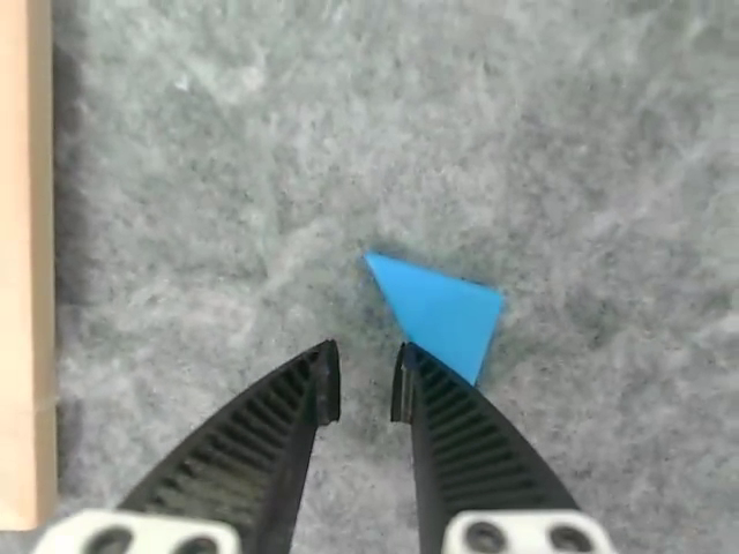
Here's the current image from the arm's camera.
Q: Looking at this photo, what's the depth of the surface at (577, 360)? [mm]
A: 132mm
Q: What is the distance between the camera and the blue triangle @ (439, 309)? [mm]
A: 122mm
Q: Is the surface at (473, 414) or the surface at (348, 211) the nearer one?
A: The surface at (473, 414)
